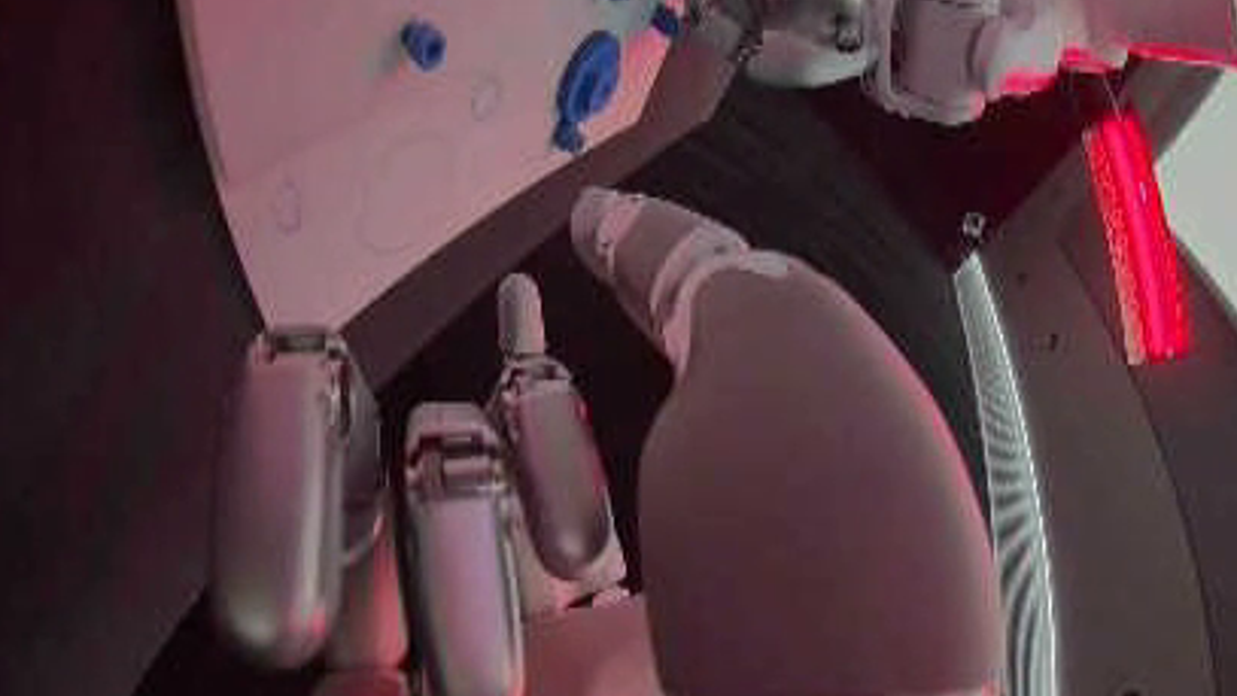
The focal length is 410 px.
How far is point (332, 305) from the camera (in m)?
0.185
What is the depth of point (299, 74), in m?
0.093
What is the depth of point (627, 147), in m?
0.474
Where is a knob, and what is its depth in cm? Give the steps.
Position in the image: (585, 83)
Edge pixels: (559, 143), (613, 34)
Apparent size = sqrt((613 - 559)**2 + (143 - 34)**2) = 122 px
Actual size ~ 7.6 cm
Distance = focal length * actual size / apparent size = 410 * 7.6 / 122 = 25.5 cm
